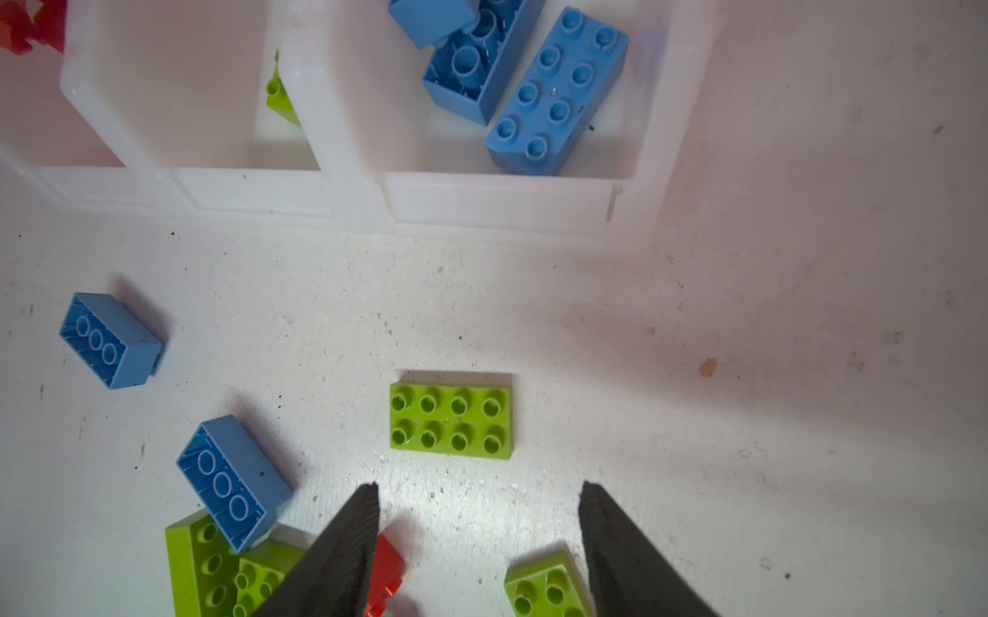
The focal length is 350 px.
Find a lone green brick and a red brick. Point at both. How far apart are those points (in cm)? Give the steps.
Lone green brick: at (452, 420), depth ≈ 17.2 cm
Red brick: at (387, 571), depth ≈ 17.7 cm
Gap in the image plane ≈ 8.1 cm
Depth gap = 17.7 - 17.2 = 0.5 cm
Distance = sqrt(gap in the image plane^2 + depth gap^2) = sqrt(8.1^2 + 0.5^2) = 8.1 cm
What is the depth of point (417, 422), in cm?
17.7
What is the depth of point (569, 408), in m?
0.165
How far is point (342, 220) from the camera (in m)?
0.161
